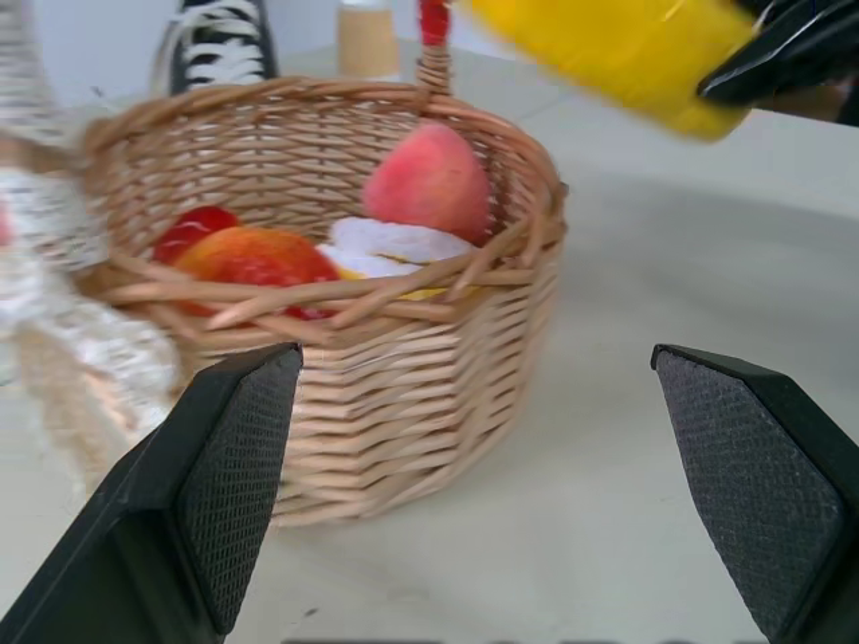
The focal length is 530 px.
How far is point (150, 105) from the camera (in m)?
0.227
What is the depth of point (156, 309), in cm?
13.5
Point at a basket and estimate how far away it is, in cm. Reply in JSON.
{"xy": [403, 388], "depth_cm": 16.5}
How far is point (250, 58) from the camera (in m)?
0.397
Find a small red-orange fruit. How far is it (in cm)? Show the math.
Pixel: (193, 227)
Endpoints: (153, 256), (223, 210)
Size in pixels = √((223 − 153)² + (256 − 210)²) = 84 px
Actual size ≈ 4.1 cm
Depth = focal length × actual size ÷ size in pixels = 530 × 4.1 ÷ 84 = 25.9 cm
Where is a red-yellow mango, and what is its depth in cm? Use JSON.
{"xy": [255, 255], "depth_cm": 17.8}
